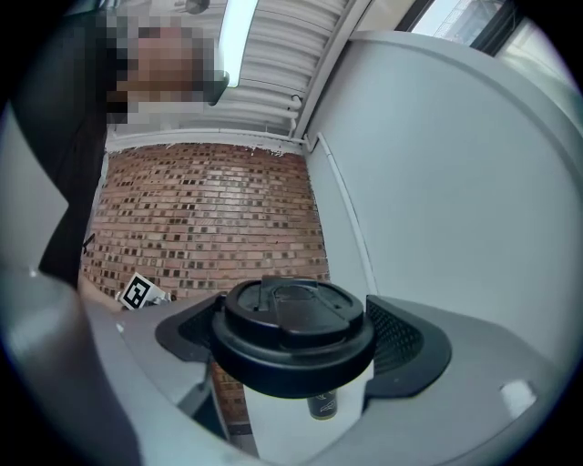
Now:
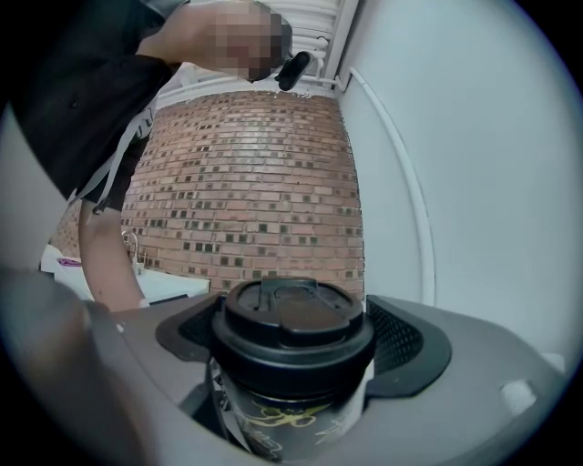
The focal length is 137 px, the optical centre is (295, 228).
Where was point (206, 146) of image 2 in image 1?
[191, 205]
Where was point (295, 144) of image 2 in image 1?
[272, 206]
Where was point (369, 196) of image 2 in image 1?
[332, 248]
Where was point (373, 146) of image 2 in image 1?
[334, 211]
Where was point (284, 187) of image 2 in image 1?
[266, 247]
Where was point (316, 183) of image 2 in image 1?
[291, 240]
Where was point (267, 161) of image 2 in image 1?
[249, 223]
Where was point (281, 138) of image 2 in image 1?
[259, 200]
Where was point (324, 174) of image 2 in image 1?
[297, 232]
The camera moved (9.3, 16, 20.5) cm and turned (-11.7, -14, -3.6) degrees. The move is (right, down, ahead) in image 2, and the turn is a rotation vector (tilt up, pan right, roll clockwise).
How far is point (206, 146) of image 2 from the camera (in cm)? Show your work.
In image 1: (191, 205)
Lens distortion: too large to triangulate
Depth by eye ≈ 77.8 cm
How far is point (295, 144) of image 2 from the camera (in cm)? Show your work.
In image 1: (272, 206)
Lens distortion: too large to triangulate
Depth by eye ≈ 84.3 cm
